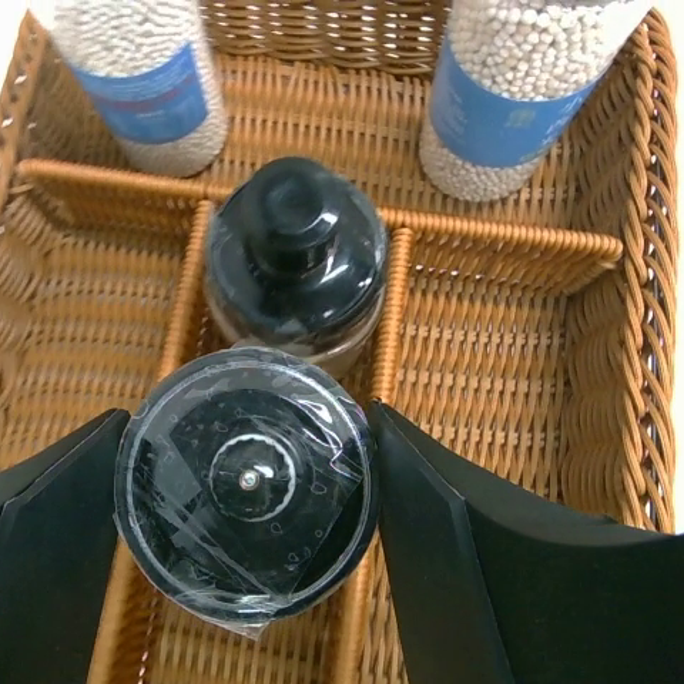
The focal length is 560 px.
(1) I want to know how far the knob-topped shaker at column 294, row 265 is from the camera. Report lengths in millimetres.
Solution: 151 mm.
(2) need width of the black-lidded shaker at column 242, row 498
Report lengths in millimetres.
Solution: 62 mm.
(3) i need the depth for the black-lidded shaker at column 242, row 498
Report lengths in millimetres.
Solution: 128 mm.
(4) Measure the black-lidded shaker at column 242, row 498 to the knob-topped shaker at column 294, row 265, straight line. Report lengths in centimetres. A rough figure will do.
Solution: 6 cm.
